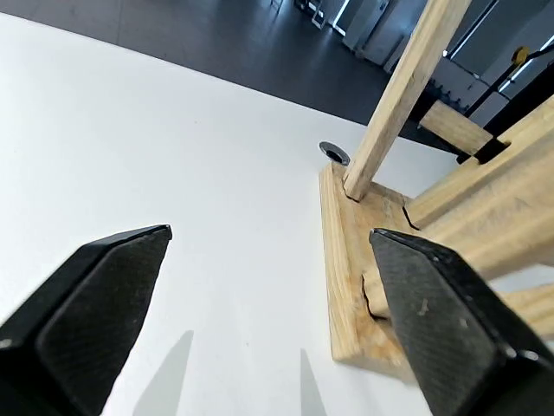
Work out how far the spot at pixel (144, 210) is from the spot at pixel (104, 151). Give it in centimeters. 6.8 cm
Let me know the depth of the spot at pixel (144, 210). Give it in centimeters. 19.4 cm
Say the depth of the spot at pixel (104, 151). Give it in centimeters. 21.3 cm
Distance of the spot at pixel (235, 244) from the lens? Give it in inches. 8.2 in
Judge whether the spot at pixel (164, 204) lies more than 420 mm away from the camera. no
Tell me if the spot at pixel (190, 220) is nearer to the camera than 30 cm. yes
